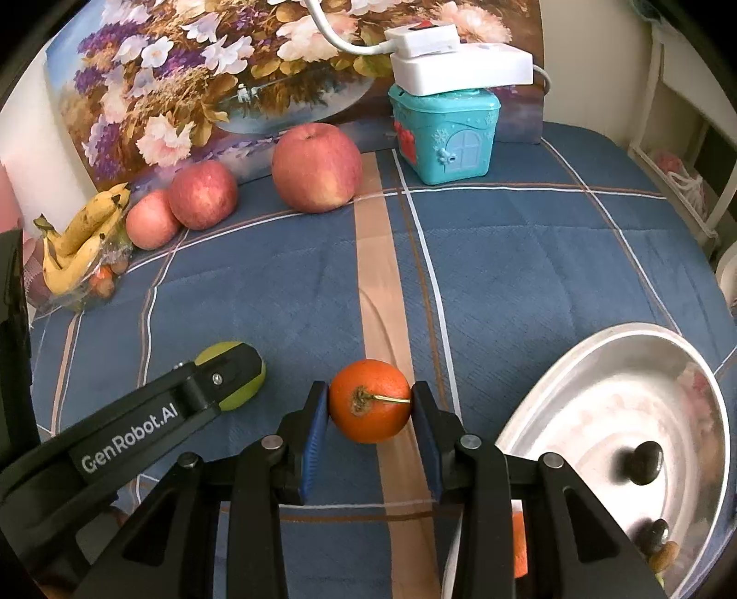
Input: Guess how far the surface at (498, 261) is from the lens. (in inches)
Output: 6.8 inches
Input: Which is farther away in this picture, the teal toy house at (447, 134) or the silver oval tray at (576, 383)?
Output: The teal toy house
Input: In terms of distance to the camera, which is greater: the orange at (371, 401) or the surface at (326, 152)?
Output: The surface at (326, 152)
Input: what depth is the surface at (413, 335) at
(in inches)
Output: 6.2 inches
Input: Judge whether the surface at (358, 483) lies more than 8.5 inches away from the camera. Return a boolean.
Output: False
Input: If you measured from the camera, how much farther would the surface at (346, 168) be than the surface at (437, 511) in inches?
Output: 3.1 inches
